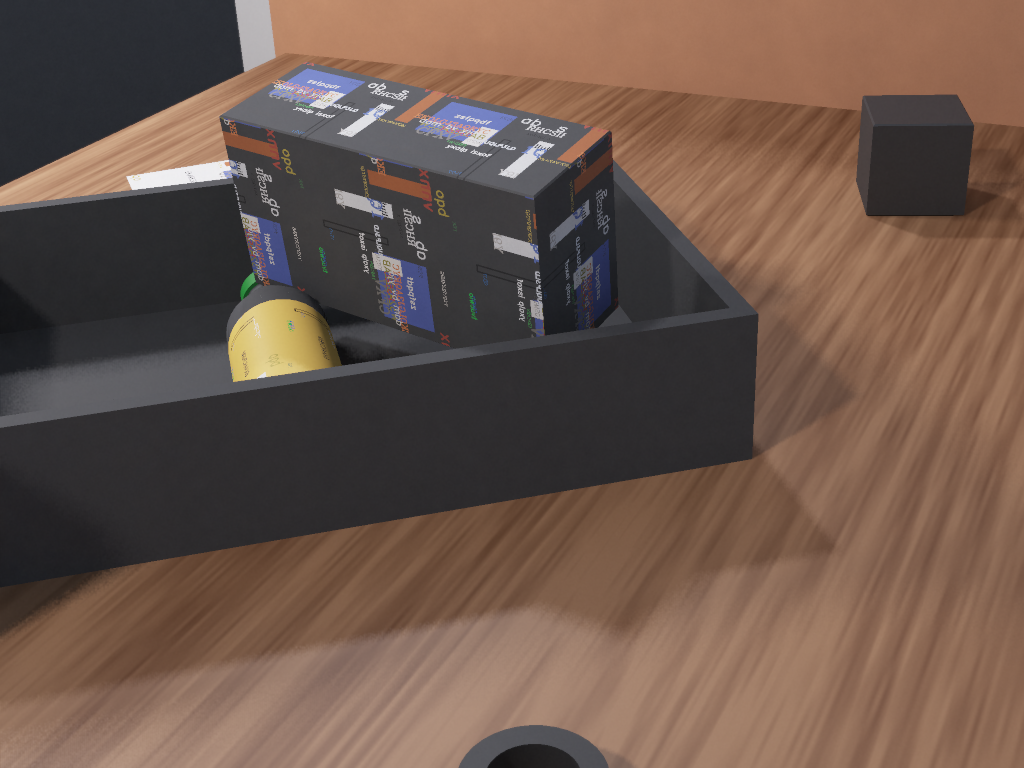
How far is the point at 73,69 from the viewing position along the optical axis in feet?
15.545

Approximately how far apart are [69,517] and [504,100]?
66.4cm

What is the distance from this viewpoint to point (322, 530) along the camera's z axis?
0.631 meters

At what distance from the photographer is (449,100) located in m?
0.697

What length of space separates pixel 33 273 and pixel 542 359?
341 mm

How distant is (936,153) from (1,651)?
62.4 cm

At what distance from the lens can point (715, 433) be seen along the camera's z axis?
65.9cm

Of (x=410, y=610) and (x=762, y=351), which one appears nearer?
(x=410, y=610)

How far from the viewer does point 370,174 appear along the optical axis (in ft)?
2.188

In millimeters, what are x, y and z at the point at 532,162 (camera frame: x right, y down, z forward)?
(9, -99, 642)

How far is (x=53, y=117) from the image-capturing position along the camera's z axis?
14.057ft

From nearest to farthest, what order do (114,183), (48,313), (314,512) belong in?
(314,512) < (48,313) < (114,183)

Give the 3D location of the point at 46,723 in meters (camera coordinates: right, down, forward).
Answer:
(-0.171, 0.125, 0.529)

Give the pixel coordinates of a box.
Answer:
(425, 207)

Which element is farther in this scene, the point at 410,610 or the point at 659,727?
the point at 410,610

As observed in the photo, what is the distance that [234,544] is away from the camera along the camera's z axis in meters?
0.624

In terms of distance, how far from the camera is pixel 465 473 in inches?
25.03

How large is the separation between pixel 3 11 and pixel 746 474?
5.453 metres
